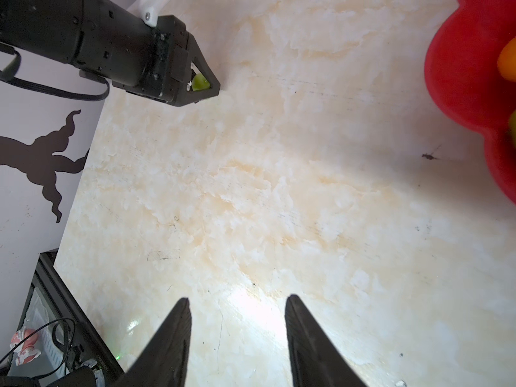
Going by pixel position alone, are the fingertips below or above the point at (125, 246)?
Below.
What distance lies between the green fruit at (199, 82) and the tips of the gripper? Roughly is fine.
About 26 cm.
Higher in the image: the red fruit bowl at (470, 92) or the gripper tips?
The red fruit bowl at (470, 92).
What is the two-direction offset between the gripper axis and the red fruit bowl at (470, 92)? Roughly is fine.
Right 17 cm, then up 7 cm.
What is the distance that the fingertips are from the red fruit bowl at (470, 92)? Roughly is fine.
About 21 cm.
